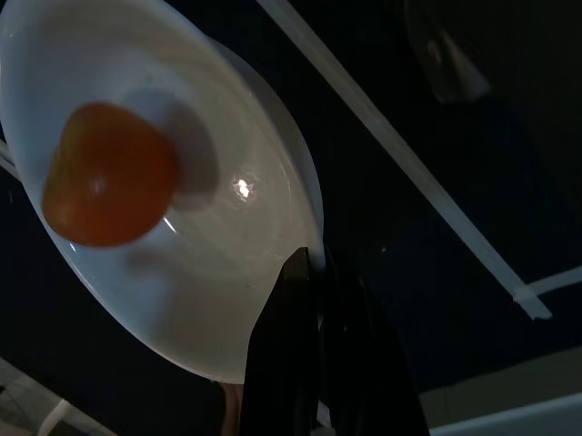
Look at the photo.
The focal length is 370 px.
Along the viewing direction, how far away is pixel x=140, y=332? (Unit: cm) Leave out the unit. -> 17.6
Can you see a white plate? Reply YES or NO. -> YES
What's the camera depth reading for pixel x=216, y=252? (Unit: cm) Leave out the unit. -> 16.2
